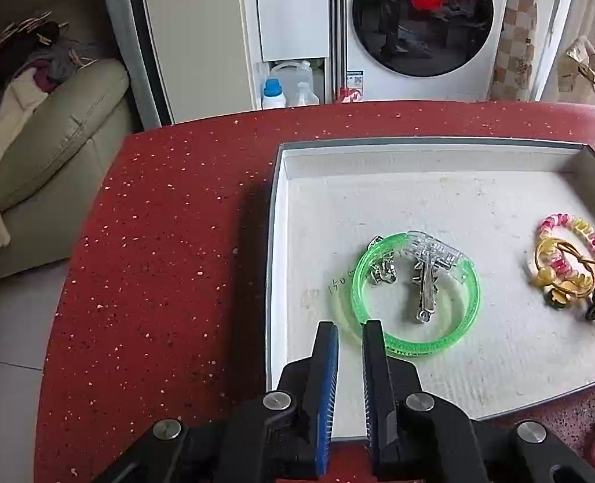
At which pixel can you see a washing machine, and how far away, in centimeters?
(424, 13), 95.3 centimeters

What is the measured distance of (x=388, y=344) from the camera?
180 millimetres

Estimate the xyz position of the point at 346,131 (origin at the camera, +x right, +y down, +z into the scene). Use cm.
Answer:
(4.7, -11.0, 34.4)

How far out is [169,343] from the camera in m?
0.21

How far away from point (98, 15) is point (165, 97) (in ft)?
1.48

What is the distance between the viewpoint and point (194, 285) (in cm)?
23.7

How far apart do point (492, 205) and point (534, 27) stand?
129.4 centimetres

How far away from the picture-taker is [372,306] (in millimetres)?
207

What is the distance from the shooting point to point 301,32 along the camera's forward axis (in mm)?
1079

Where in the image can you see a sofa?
[42, 146]

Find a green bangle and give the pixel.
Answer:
(459,337)

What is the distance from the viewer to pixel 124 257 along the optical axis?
0.861ft

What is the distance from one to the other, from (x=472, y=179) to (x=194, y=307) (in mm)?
240

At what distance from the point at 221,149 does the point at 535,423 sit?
0.34 m

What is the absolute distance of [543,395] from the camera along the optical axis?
0.501ft

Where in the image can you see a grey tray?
[279,250]

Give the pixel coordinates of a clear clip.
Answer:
(435,253)

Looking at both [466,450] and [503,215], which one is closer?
[466,450]

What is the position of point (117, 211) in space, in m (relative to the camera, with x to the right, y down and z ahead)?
(-0.167, -0.027, 0.300)

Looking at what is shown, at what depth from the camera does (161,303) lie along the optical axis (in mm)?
230

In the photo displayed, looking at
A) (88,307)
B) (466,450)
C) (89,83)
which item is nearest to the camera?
(466,450)

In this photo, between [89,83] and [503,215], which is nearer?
[503,215]
